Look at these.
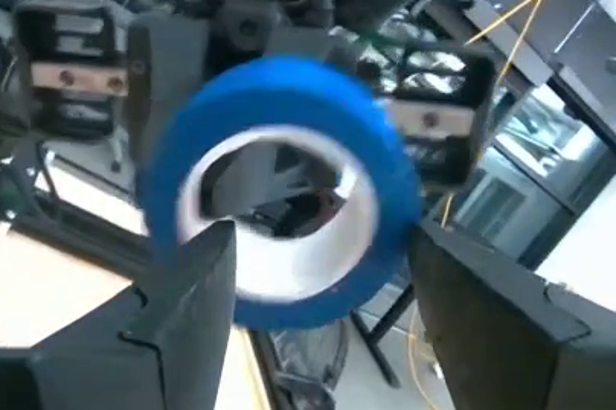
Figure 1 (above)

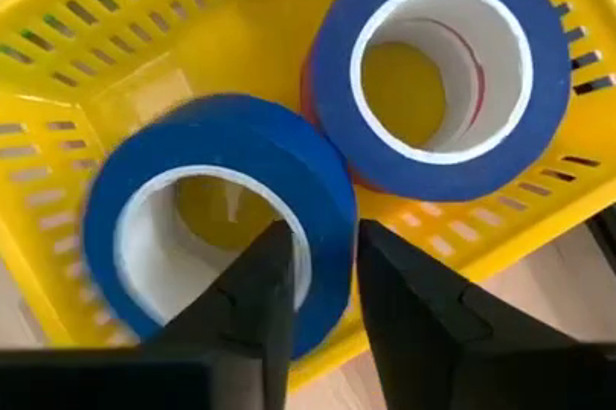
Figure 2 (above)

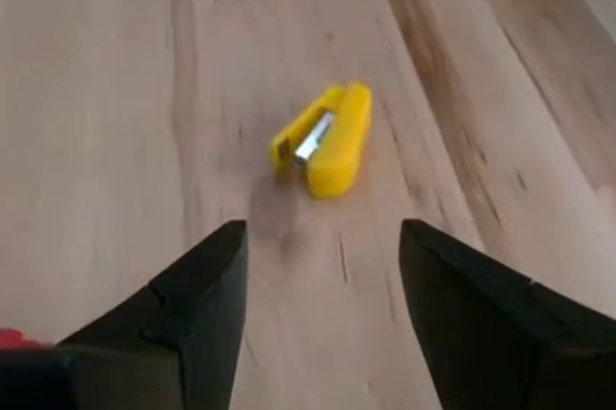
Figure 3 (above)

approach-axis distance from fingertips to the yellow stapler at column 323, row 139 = 6 cm.
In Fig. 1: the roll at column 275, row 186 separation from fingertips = 4 cm.
